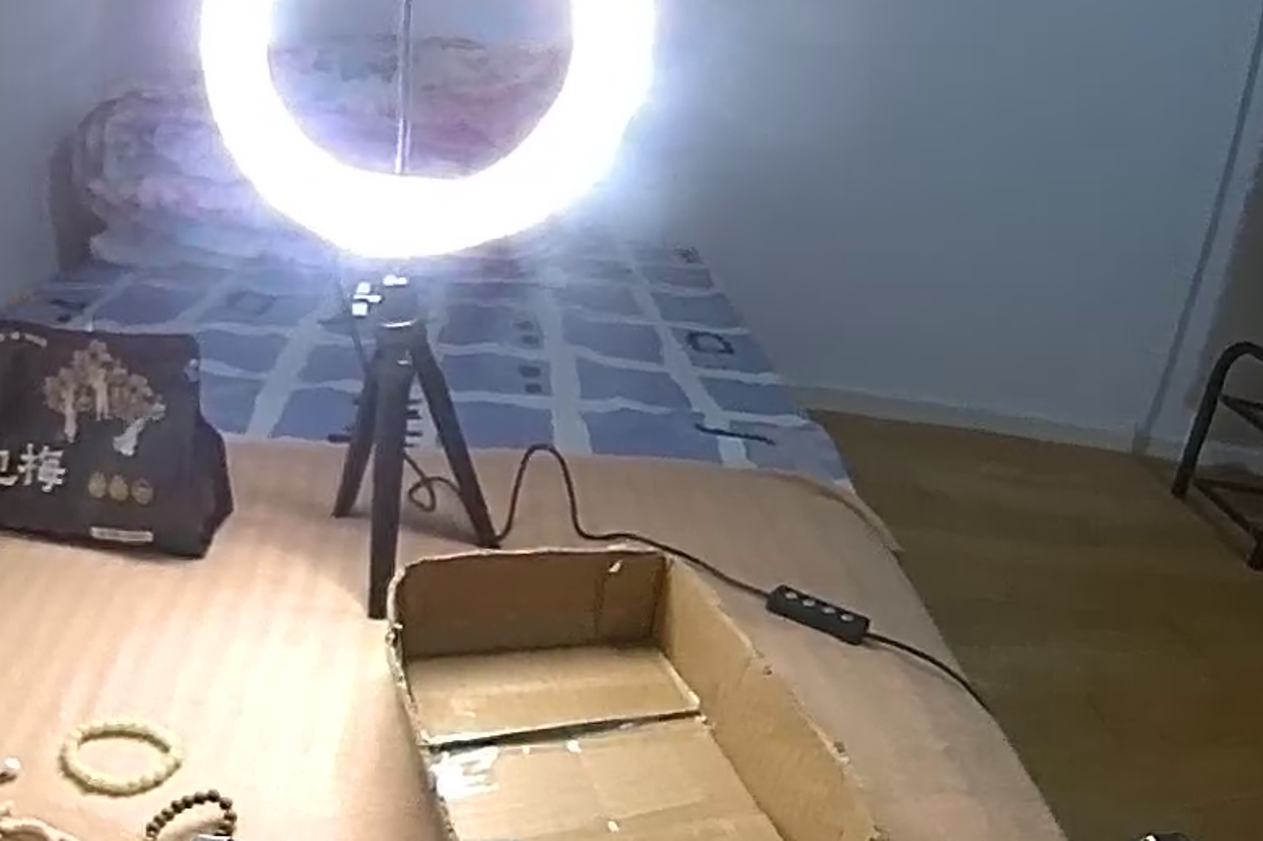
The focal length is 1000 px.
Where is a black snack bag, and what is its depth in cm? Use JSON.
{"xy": [75, 435], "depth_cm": 56.9}
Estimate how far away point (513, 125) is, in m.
0.523
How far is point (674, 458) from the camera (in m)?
0.854
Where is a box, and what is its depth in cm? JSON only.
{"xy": [643, 809], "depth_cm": 47.3}
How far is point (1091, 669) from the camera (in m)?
1.315
